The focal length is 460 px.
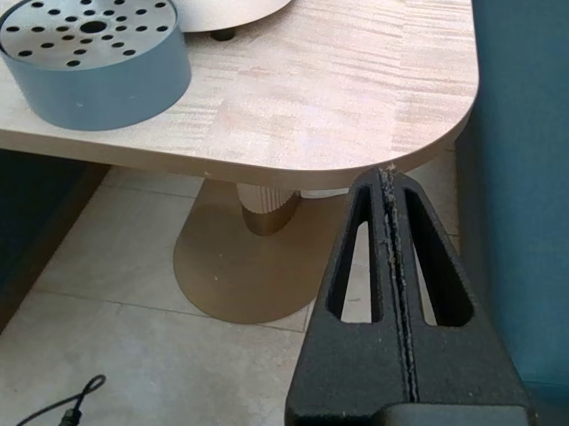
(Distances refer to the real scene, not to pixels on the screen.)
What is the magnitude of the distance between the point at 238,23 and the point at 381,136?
0.169 m

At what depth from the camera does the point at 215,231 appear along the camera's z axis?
1.185 m

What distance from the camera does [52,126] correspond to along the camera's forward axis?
0.339m

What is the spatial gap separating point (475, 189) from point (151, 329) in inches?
28.68

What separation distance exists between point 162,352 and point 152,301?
4.85 inches

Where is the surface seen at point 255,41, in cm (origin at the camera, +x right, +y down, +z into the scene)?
(-2.5, -15.2, 41.2)

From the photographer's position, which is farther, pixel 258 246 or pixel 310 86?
pixel 258 246

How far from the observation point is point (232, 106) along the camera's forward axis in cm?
35.5

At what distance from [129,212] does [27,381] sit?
43.5cm

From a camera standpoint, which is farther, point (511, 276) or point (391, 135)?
point (511, 276)

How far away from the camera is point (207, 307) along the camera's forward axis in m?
1.054

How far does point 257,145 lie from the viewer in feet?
1.069

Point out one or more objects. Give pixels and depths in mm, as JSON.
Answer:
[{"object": "table", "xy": [346, 89], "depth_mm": 365}]

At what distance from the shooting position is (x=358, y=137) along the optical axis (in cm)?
32.8

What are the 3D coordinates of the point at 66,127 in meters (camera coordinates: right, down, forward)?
(-0.147, -0.059, 0.333)

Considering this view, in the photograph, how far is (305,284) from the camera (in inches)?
42.46

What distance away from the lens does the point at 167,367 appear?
3.211 feet

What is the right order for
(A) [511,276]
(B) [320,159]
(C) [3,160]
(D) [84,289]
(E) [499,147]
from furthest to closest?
1. (D) [84,289]
2. (C) [3,160]
3. (E) [499,147]
4. (A) [511,276]
5. (B) [320,159]
